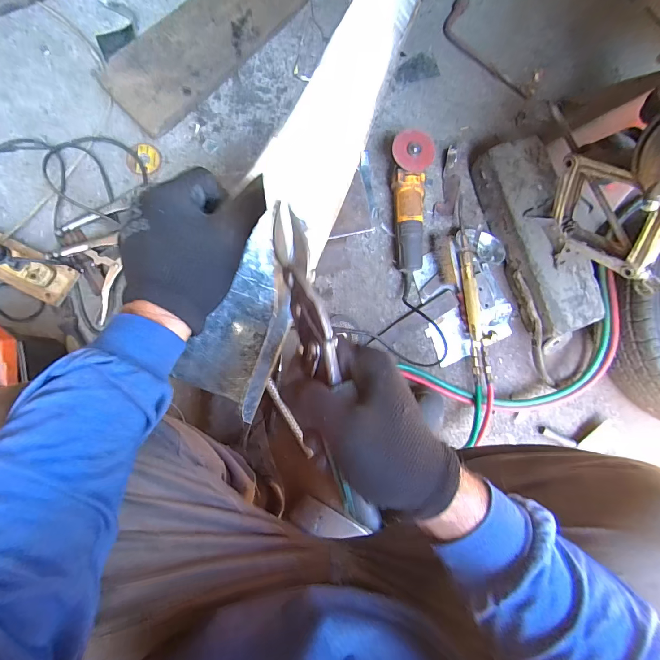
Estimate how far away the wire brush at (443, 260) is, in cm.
76.7
